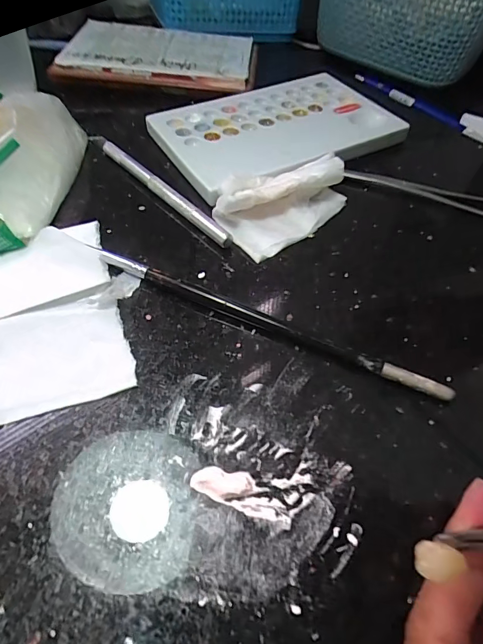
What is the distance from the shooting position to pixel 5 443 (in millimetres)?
143

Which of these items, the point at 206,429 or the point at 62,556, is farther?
the point at 206,429

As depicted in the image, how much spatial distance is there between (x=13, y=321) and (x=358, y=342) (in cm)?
15.0

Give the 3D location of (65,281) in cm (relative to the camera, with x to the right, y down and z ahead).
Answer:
(-8.1, -1.9, 18.5)

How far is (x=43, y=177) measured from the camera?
0.210m

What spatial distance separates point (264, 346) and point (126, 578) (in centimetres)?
9.6

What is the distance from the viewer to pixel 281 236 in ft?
0.697

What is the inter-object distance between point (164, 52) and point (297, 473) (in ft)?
1.108

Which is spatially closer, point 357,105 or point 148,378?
point 148,378

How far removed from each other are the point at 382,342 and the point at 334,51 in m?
0.375

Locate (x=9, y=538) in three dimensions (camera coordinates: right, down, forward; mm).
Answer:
(-73, 68, 126)

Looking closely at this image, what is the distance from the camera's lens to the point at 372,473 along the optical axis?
0.464ft

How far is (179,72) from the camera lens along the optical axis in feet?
0.991

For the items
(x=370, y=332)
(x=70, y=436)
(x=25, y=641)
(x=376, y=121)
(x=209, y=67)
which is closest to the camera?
(x=25, y=641)

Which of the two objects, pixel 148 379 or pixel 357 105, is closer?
pixel 148 379

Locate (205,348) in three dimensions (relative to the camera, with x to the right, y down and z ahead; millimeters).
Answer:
(-16, 11, 171)

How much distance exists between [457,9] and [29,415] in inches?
16.30

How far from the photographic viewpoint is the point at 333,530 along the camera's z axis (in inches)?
5.13

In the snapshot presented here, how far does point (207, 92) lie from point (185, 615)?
0.323 metres

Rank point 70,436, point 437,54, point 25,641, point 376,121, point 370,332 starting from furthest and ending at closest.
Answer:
1. point 437,54
2. point 376,121
3. point 370,332
4. point 70,436
5. point 25,641

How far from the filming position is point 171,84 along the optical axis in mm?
304

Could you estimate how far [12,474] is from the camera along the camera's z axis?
0.137 metres

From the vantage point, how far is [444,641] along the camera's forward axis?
10.8cm
